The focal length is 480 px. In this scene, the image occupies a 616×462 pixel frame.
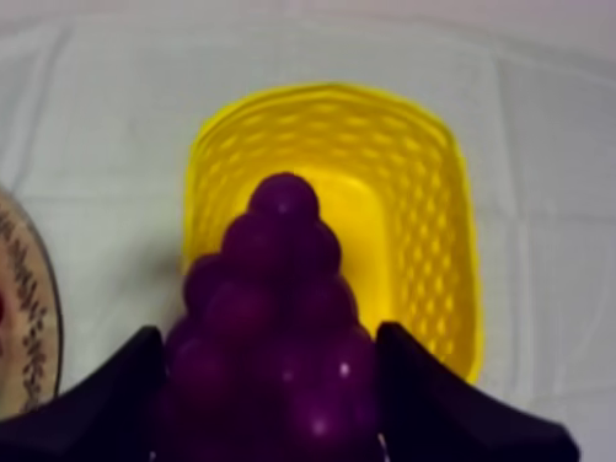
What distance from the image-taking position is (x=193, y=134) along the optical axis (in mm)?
392

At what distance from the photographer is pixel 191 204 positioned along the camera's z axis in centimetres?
27.0

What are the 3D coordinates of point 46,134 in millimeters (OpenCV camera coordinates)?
(-233, -87, 375)

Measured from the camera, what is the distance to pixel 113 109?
38.8 cm

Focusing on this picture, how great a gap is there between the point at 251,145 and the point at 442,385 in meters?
0.28

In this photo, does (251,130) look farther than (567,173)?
No

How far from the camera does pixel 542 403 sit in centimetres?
37.1

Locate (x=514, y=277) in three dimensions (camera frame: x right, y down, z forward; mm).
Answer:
(184, 41, 397)

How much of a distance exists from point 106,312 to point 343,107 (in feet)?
0.78

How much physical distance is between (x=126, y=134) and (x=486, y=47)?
37.2 centimetres

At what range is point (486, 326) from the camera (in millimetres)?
383

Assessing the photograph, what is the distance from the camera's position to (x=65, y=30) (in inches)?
15.83

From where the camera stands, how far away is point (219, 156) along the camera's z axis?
0.32m

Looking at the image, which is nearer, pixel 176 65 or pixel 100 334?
pixel 100 334

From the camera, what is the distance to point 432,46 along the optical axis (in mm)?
448

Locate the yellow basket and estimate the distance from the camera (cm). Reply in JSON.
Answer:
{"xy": [422, 209], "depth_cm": 35.1}

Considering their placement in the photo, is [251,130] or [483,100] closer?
[251,130]

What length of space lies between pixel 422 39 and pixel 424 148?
18.1 cm
